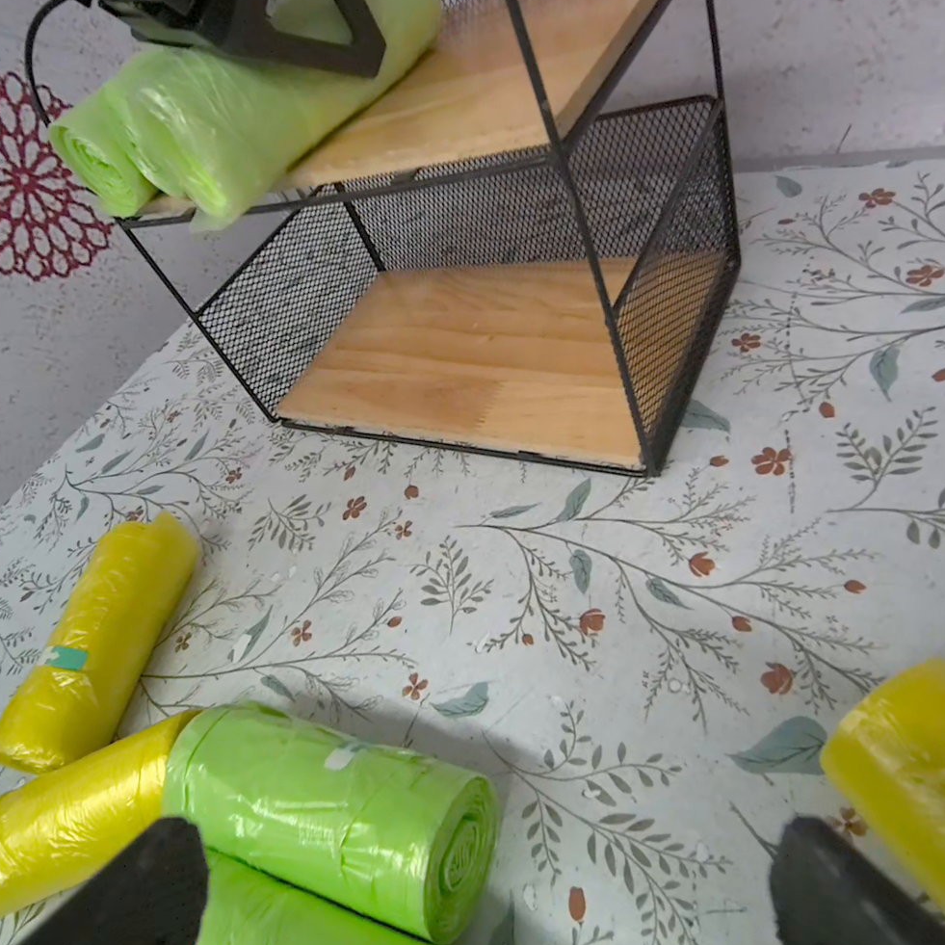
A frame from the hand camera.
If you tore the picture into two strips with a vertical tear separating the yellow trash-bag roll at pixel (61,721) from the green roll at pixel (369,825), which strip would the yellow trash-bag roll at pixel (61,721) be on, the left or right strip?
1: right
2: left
2: left
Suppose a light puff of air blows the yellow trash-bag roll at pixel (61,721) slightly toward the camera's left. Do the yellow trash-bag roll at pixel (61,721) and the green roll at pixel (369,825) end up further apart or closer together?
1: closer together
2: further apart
2: further apart
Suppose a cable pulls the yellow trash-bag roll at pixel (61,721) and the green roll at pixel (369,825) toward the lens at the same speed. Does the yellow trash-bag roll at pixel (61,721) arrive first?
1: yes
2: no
2: no
